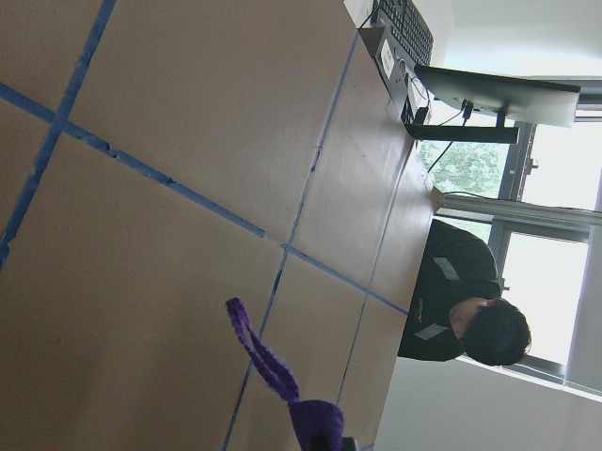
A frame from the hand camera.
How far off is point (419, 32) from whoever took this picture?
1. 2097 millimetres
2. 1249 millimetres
2.
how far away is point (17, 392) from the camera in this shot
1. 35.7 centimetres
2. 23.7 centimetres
1.
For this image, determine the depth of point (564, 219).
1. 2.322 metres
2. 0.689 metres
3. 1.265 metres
3.
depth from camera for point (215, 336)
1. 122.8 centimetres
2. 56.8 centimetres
2.
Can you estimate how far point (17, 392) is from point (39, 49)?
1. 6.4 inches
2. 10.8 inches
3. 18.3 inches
2.
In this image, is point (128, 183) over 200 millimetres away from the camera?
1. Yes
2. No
1.
